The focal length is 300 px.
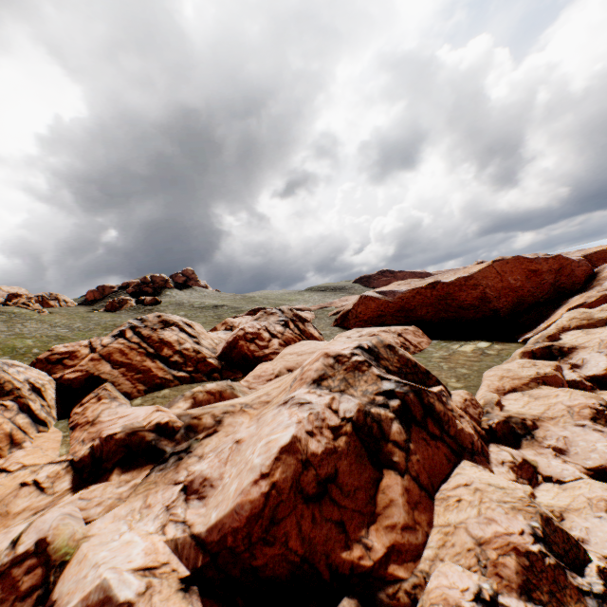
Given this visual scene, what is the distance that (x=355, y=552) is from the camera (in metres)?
9.32

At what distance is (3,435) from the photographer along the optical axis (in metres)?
19.2

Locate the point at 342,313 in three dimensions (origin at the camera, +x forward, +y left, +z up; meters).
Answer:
(51.38, -6.66, -1.69)

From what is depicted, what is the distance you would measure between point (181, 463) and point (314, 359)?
867cm

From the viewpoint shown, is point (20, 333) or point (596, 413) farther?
point (20, 333)

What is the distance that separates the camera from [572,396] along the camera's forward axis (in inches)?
687

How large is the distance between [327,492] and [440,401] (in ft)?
26.6

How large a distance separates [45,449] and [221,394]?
11262 mm

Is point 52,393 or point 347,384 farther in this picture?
point 52,393

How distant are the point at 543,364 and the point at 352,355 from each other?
17.5 meters

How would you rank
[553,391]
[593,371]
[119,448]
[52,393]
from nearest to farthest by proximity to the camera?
[119,448] < [553,391] < [593,371] < [52,393]

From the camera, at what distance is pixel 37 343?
43406 millimetres

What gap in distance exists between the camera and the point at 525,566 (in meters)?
8.12

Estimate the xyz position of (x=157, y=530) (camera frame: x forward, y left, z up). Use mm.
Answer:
(11211, 5378, -8391)

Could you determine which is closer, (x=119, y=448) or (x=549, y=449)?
(x=549, y=449)

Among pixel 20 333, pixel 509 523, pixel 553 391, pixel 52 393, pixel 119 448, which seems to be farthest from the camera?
pixel 20 333

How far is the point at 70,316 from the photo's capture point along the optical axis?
206 ft

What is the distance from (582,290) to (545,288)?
539cm

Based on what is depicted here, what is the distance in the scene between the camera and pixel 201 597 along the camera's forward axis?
9070 millimetres

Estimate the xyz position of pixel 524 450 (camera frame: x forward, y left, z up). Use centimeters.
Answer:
(1570, -1140, -758)

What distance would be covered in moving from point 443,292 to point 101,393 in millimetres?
43895

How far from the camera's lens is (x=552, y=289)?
48219mm

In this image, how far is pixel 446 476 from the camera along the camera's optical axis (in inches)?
485
